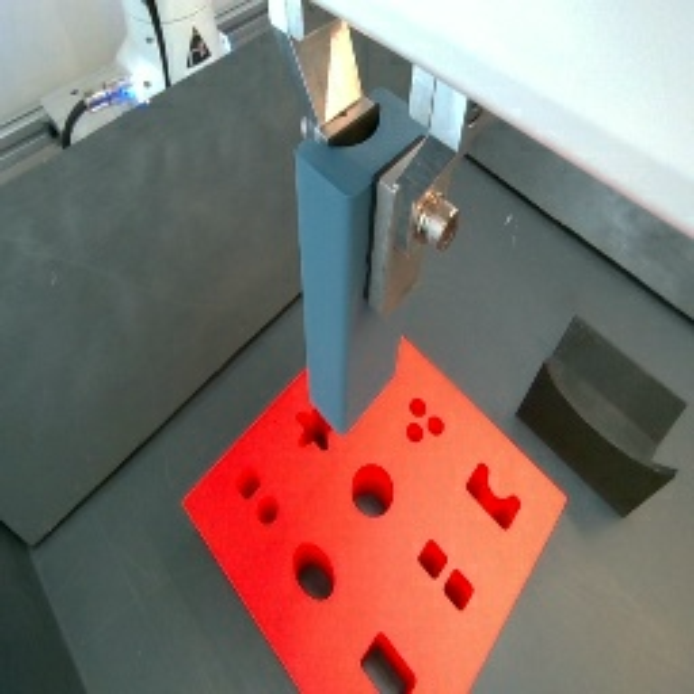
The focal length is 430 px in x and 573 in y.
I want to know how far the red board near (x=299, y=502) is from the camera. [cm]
Roughly 34.8 cm.

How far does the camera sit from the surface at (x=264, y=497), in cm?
35.0 cm.

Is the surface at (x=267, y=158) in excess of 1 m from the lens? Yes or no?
No.

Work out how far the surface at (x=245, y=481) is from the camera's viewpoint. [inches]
Around 14.4 in.

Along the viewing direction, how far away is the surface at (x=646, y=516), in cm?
39.7 cm, roughly.

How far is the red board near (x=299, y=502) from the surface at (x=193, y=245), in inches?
8.9 in or so.

